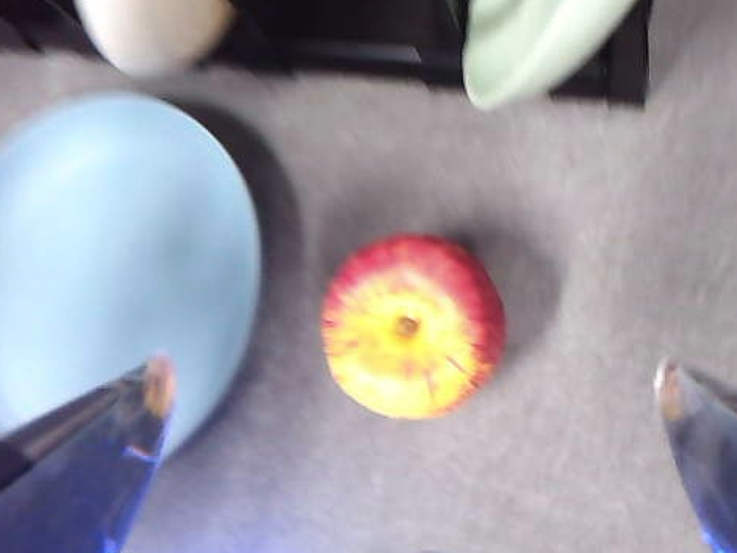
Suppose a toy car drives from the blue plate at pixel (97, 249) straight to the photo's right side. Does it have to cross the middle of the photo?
yes

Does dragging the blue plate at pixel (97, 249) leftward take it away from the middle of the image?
yes

